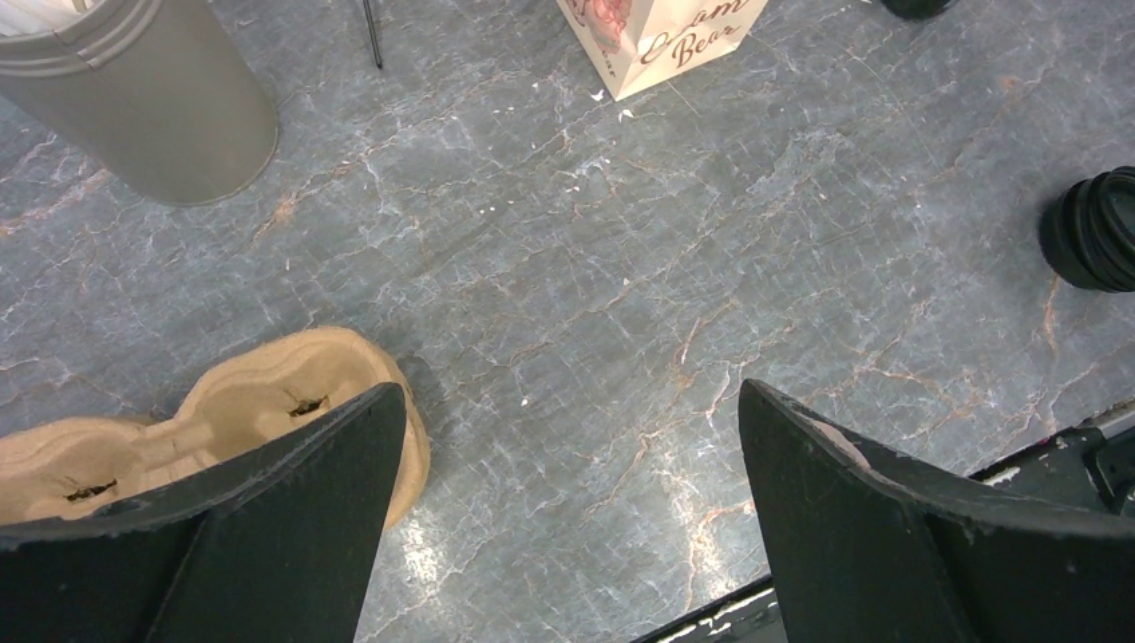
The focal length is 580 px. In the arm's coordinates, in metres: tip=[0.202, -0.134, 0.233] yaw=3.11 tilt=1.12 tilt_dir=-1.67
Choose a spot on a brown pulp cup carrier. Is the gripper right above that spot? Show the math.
Brown pulp cup carrier: pixel (80, 462)
Where the gripper would land: (525, 433)
Gap right in the image ≈ -0.212 m
Gap up in the image ≈ -0.017 m
Image right, in the arm's axes = (cos(yaw), sin(yaw)) = (cos(3.11), sin(3.11)) = (-1.000, 0.032)
Image up, in the arm's axes = (-sin(yaw), cos(yaw)) = (-0.032, -1.000)
Move = gap right × image right + gap up × image up = -0.212 × (-1.000, 0.032) + (-0.017) × (-0.032, -1.000) = (0.213, 0.010) m
New position = tip + move = (0.202, -0.134) + (0.213, 0.010) = (0.415, -0.124) m
Distance to move = √(0.213² + 0.010²) = 0.213 m
Lined up (within 0.02 m)? 0.213 ≥ 0.02, so no
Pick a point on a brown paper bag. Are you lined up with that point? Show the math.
Brown paper bag: pixel (648, 39)
Where the gripper would land: (525, 433)
Gap right in the image ≈ 0.071 m
Gap up in the image ≈ 0.242 m
Image right, in the arm's axes = (cos(yaw), sin(yaw)) = (cos(3.11), sin(3.11)) = (-1.000, 0.032)
Image up, in the arm's axes = (-sin(yaw), cos(yaw)) = (-0.032, -1.000)
Move = gap right × image right + gap up × image up = 0.071 × (-1.000, 0.032) + 0.242 × (-0.032, -1.000) = (-0.079, -0.240) m
New position = tip + move = (0.202, -0.134) + (-0.079, -0.240) = (0.123, -0.374) m
Distance to move = √((-0.079)² + (-0.240)²) = 0.253 m
Lined up (within 0.02 m)? 0.253 ≥ 0.02, so no
